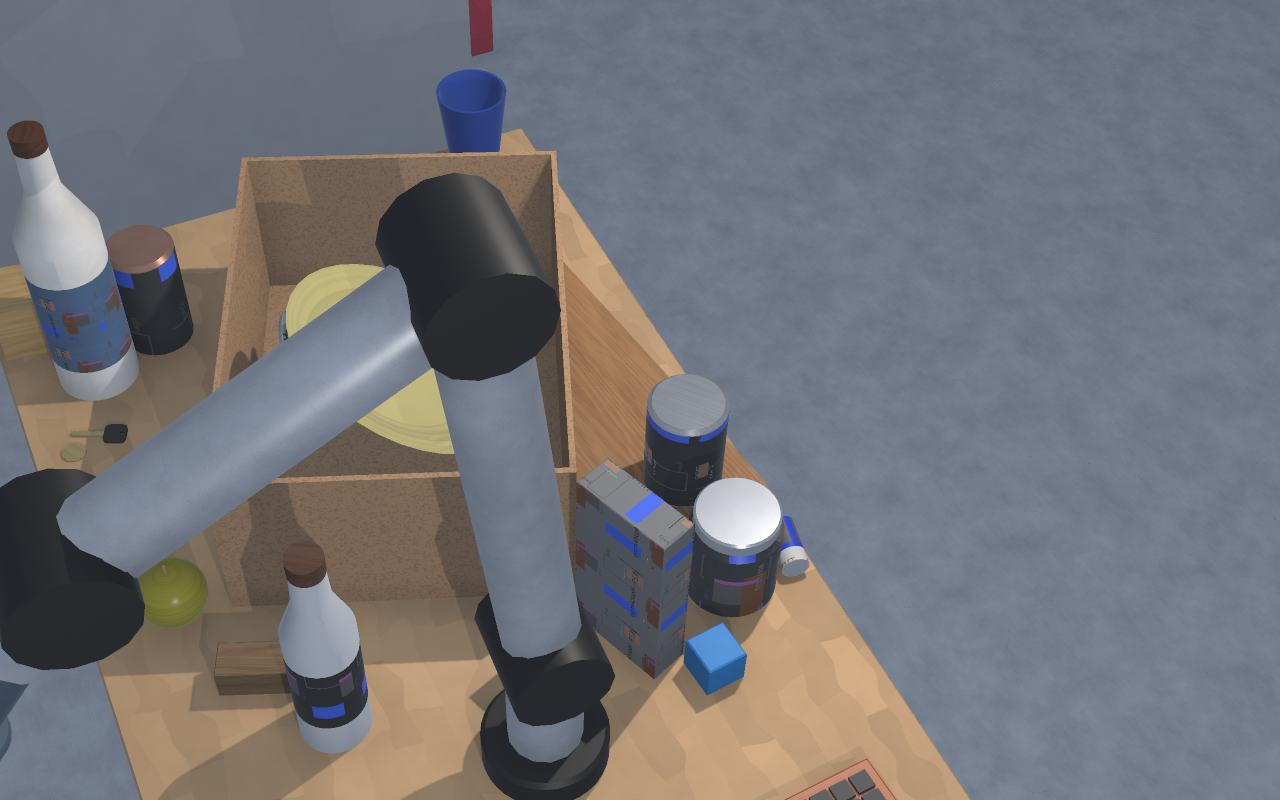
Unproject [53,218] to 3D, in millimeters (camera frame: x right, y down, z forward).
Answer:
(-512, -158, 1456)

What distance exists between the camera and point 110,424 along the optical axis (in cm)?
158.7

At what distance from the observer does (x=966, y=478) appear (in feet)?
8.398

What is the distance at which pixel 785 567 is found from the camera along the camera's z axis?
1487 mm

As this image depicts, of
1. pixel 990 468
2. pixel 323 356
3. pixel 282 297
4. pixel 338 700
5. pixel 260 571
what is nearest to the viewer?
pixel 323 356

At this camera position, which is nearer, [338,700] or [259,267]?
[338,700]

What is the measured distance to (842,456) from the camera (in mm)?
2580

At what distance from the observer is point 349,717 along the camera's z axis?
4.389 ft

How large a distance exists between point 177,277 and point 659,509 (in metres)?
0.581

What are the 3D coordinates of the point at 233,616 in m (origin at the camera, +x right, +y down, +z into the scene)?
(-0.354, 0.188, 1.453)

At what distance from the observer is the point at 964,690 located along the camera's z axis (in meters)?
2.309

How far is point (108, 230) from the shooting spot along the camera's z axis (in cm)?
197.2

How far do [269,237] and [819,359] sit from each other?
4.077ft

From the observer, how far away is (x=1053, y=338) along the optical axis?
276.4 cm

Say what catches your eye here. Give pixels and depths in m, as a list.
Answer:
- key [108,434]: 1.579 m
- jar [735,547]: 1.392 m

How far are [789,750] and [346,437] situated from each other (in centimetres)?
51.8

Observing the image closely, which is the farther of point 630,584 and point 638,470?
point 638,470

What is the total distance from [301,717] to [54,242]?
18.81 inches
